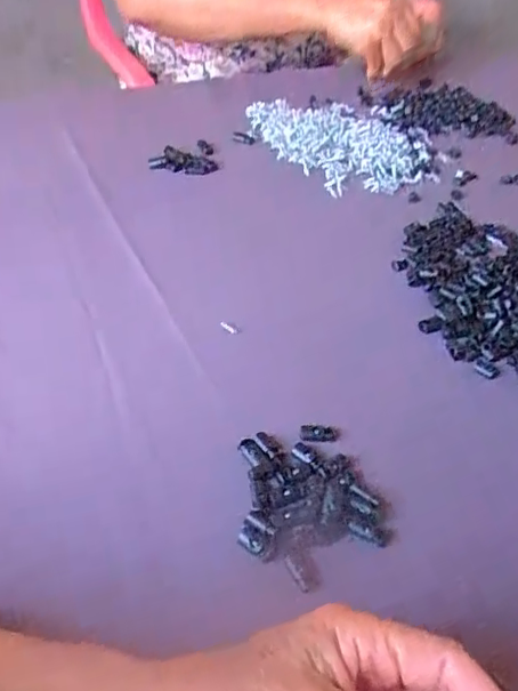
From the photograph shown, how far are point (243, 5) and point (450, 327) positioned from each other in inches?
28.38

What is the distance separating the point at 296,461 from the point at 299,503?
0.093 feet

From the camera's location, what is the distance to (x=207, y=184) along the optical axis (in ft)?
2.16

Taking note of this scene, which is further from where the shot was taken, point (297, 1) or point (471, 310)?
point (297, 1)

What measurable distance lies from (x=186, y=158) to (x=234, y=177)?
0.06 meters

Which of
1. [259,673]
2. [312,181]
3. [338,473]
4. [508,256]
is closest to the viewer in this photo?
[259,673]

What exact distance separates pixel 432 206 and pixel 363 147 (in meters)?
0.12

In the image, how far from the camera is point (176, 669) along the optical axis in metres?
0.23

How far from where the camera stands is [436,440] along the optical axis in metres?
0.45

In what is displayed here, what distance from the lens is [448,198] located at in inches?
25.04

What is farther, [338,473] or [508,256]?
[508,256]

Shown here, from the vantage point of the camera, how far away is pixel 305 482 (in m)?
0.37

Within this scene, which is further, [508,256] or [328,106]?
[328,106]

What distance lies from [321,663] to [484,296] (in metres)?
0.36

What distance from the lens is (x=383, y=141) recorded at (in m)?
0.71

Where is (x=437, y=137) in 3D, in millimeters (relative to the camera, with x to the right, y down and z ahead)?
(201, -234, 727)

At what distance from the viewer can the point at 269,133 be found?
704 millimetres

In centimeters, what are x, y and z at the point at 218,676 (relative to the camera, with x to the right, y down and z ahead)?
(-1.5, 11.9, 22.5)

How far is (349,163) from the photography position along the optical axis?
0.67 m

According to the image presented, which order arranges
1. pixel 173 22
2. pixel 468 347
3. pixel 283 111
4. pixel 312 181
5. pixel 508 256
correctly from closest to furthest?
pixel 468 347 < pixel 508 256 < pixel 312 181 < pixel 283 111 < pixel 173 22

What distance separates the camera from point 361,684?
23.5 centimetres

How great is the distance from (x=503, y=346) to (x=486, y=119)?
41.0 cm

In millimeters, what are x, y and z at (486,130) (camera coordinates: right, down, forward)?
(265, -249, 750)
